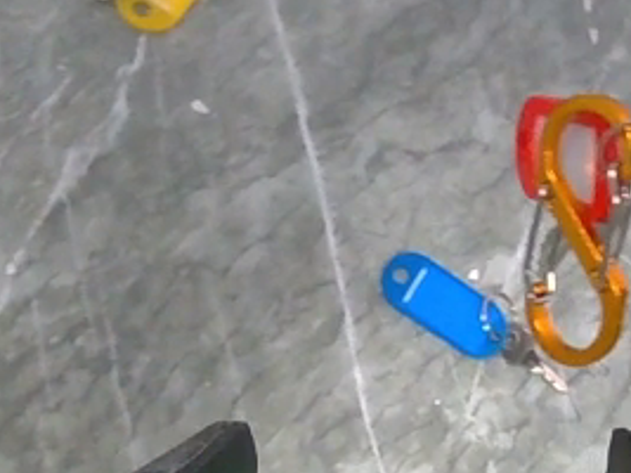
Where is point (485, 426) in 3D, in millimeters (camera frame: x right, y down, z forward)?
(58, 65, 309)

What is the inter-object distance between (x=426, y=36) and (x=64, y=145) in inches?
5.27

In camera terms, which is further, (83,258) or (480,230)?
(480,230)

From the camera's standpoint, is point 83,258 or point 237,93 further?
point 237,93

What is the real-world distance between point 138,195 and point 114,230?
0.55 inches

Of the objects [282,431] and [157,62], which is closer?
[282,431]

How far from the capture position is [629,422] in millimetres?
322

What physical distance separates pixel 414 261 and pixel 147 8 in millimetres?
120

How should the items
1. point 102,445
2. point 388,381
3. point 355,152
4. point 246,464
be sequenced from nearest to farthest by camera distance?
point 246,464 → point 102,445 → point 388,381 → point 355,152

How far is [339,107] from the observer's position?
33.2 centimetres

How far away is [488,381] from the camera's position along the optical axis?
314 mm

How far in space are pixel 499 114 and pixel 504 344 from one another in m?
0.09

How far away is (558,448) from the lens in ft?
1.03

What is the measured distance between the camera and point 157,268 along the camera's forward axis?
0.987ft

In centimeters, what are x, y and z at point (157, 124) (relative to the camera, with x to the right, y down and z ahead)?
(-4.9, -3.5, 31.5)

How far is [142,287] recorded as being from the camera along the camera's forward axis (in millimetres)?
298

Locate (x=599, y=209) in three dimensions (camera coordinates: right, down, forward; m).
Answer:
(0.051, -0.005, 0.162)

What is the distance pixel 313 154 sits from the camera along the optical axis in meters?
0.33

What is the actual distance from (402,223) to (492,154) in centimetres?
4.6

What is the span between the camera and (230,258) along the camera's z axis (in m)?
0.31

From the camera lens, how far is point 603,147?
160mm

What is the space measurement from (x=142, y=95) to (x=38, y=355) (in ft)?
0.29

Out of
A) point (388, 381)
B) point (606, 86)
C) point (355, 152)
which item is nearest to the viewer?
point (388, 381)
